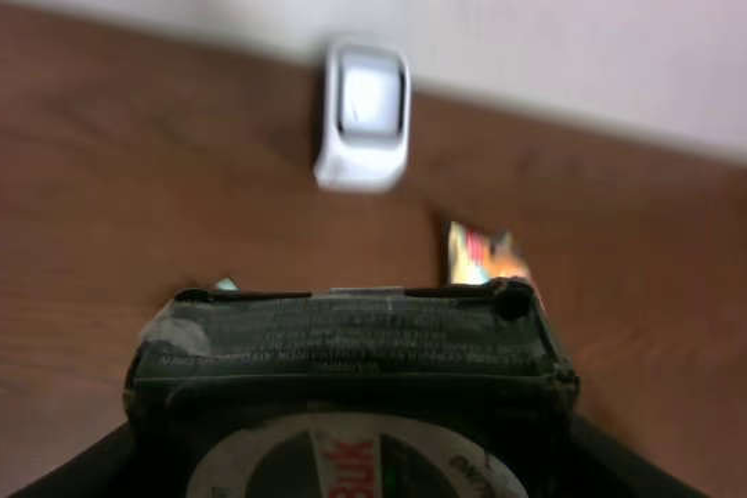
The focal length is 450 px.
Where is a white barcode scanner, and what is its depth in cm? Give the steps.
Position in the image: (361, 159)
Edges: (357, 190), (374, 45)
Span in the image = √((374 − 357)² + (190 − 45)²) = 146 px
Actual span ≈ 14.7 cm
Depth = focal length × actual span / span in the image = 450 × 14.7 / 146 = 45.3 cm
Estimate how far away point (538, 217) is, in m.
0.593
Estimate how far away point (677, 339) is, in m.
0.645
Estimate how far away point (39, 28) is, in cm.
41.0
